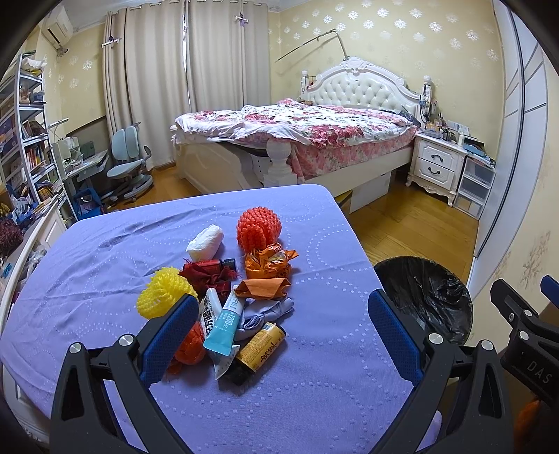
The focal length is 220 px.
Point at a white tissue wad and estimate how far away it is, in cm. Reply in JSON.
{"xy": [206, 239], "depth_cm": 28.2}
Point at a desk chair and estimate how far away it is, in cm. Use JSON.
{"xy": [129, 163], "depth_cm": 184.1}
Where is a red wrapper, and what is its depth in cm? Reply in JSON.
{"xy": [206, 272], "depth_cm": 24.6}
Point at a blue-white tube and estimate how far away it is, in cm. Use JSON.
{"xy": [225, 321], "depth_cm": 18.5}
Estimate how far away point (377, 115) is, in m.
1.531
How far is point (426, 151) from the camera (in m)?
1.529
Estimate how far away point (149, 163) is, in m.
2.379
